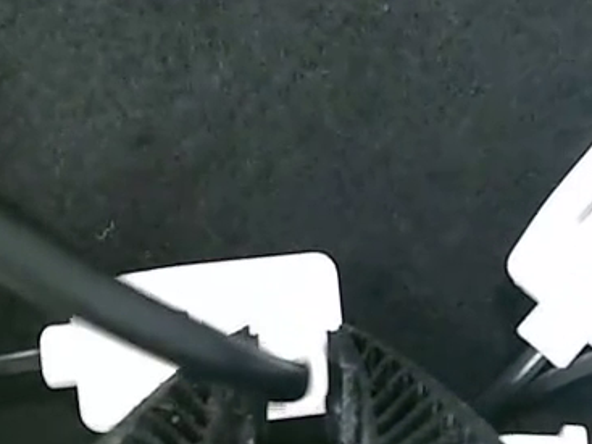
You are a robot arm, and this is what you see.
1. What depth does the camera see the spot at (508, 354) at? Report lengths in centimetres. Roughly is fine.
The depth is 14 centimetres.
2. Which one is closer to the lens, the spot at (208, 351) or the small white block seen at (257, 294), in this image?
The spot at (208, 351) is nearer.
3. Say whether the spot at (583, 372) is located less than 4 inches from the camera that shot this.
no
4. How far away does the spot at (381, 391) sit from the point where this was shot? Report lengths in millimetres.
Maybe 113 millimetres.
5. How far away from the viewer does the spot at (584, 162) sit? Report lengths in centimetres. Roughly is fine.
Depth: 13 centimetres.
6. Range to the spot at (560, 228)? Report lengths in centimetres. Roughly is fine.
Depth: 13 centimetres.
